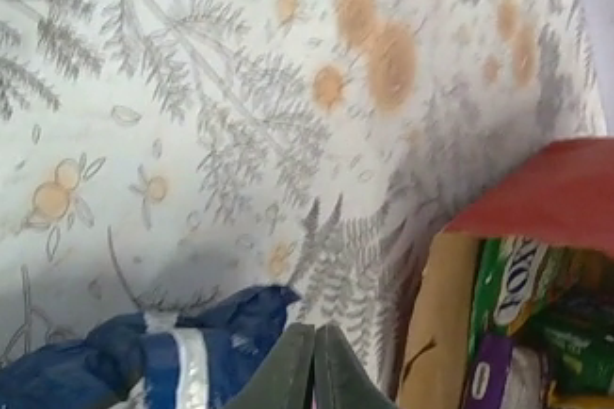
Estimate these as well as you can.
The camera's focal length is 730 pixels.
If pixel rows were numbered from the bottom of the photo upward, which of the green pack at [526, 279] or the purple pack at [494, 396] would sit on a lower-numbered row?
the purple pack
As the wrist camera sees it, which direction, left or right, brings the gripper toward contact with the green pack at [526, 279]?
right
